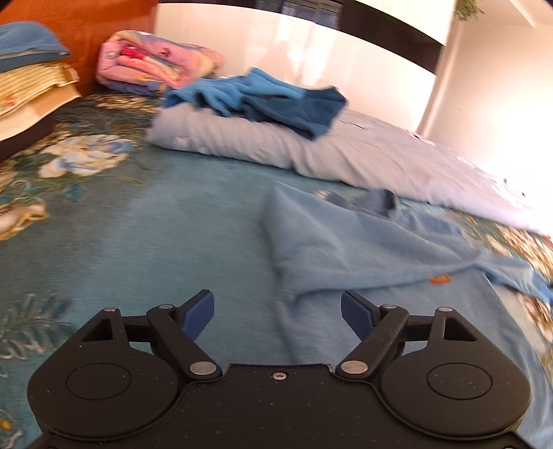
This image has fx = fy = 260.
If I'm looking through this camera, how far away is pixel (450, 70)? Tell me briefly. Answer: It's about 244.5 cm away.
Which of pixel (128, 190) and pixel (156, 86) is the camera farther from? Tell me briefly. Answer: Pixel (156, 86) is the more distant one.
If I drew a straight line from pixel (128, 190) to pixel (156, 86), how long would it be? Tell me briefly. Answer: It comes to 66.7 cm.
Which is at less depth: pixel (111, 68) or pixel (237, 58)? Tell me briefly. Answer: Pixel (111, 68) is nearer.
